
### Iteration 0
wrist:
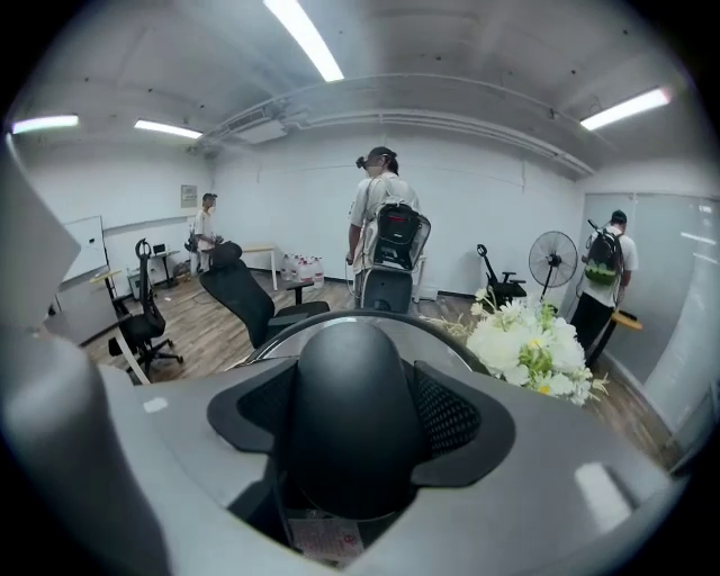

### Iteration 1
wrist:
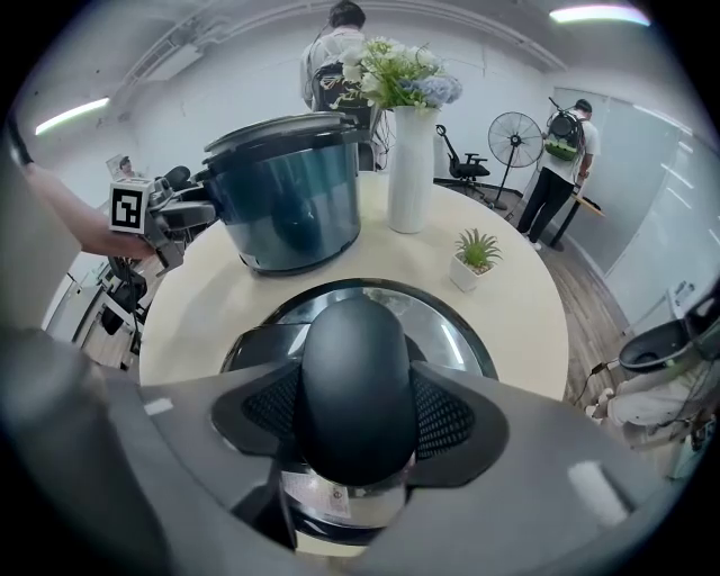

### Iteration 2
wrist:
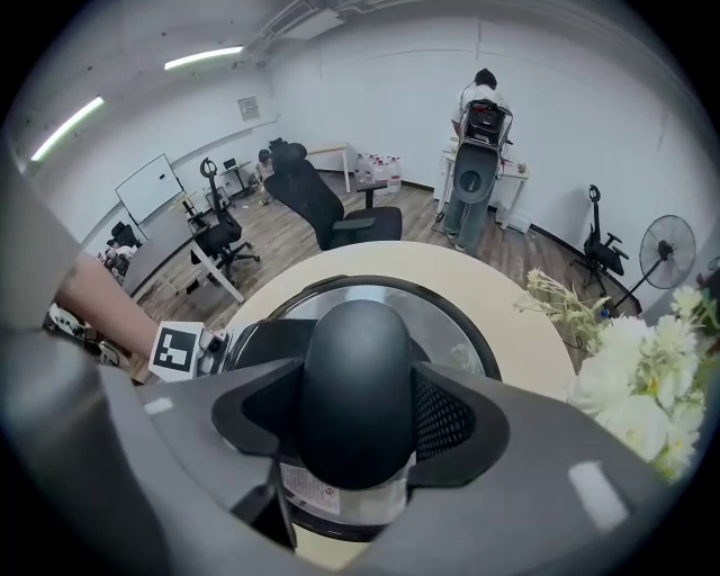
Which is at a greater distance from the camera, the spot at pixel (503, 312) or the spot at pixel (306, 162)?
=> the spot at pixel (306, 162)
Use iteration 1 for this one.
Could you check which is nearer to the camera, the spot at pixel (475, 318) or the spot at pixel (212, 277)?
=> the spot at pixel (475, 318)
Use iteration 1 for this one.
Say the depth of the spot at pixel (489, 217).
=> about 0.41 m
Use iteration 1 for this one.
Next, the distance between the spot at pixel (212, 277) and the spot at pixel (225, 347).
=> about 0.20 m
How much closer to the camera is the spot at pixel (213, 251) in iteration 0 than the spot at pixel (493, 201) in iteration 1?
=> 1.27 m
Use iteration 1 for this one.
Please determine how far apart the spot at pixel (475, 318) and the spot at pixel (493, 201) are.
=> about 3.15 m
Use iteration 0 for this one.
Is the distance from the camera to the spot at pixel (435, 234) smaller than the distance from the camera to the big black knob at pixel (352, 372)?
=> no
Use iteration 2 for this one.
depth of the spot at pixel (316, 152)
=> about 2.16 m
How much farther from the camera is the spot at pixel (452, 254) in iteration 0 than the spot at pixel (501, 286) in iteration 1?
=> 2.41 m
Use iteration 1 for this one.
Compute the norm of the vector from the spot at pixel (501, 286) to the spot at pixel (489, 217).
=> about 0.29 m
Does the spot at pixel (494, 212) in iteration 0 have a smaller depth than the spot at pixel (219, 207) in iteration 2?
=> no
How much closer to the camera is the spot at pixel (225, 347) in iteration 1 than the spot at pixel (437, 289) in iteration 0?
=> 2.43 m
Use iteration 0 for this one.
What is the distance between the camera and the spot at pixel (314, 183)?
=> about 2.84 m
